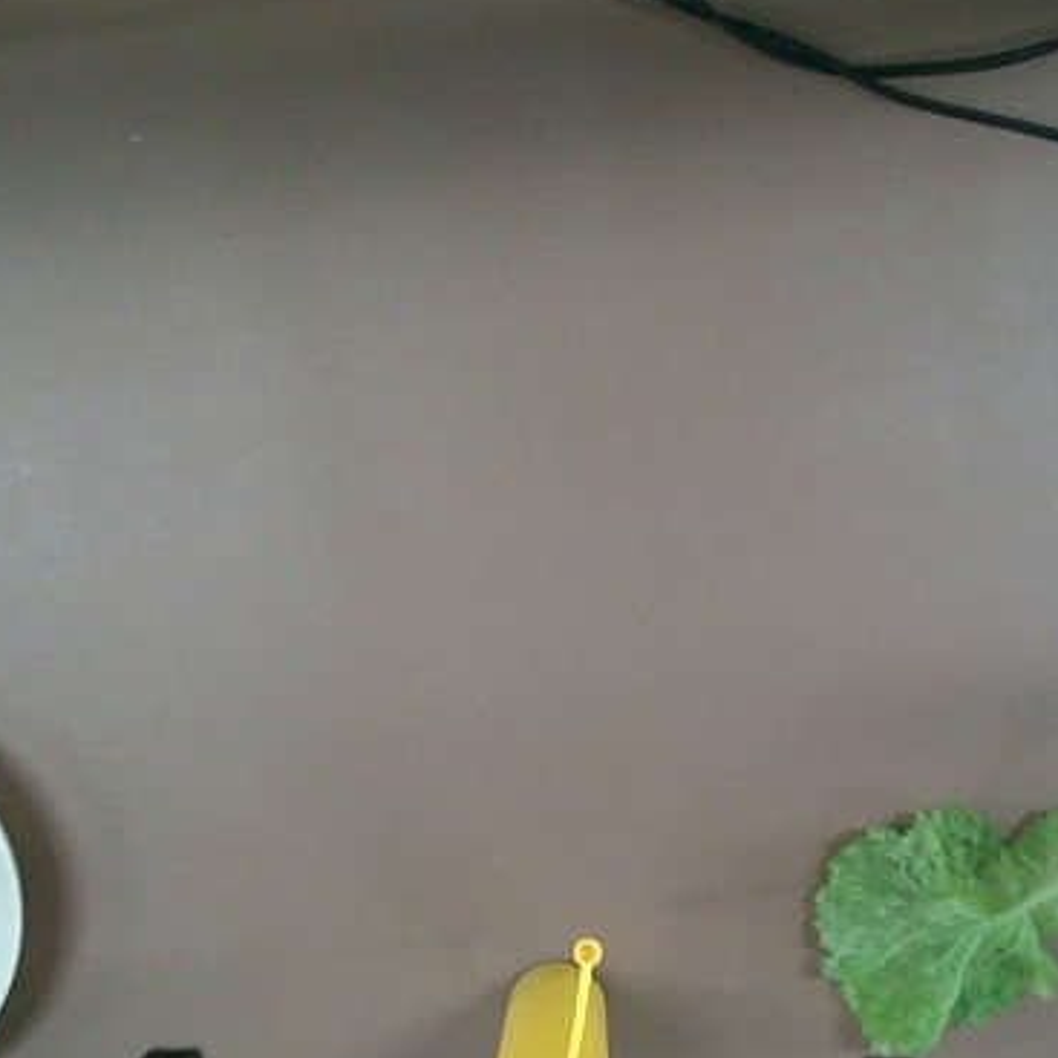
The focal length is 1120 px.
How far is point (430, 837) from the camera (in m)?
0.54
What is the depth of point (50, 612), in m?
0.52
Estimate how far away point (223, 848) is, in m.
0.53
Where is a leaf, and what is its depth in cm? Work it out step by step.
Position in the image: (938, 915)
Endpoints: (969, 811), (1026, 992)
Size in the image = √((1026 − 969)² + (992 − 811)²) = 190 px
Physical size ≈ 9.5 cm
Depth = focal length × physical size / size in the image = 1120 × 9.5 / 190 = 56.0 cm
